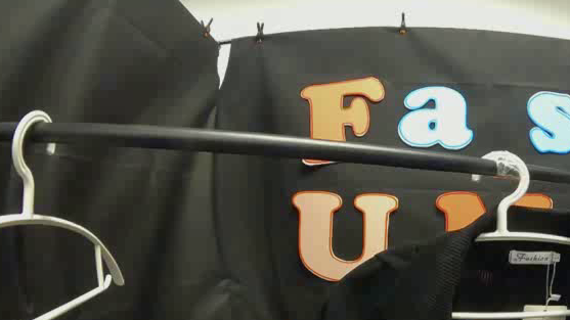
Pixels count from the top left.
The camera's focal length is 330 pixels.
Q: Report the depth value at pixel column 252, row 93.
Options: 1137 mm | 612 mm | 2111 mm
A: 1137 mm
Q: Please determine how far apart pixel column 176, row 75 and pixel column 532, row 142 are.
Options: 1565 mm | 1111 mm
A: 1111 mm
Q: In this image, which is closer: pixel column 290, row 287 or pixel column 238, row 36?
Options: pixel column 238, row 36 | pixel column 290, row 287
A: pixel column 290, row 287
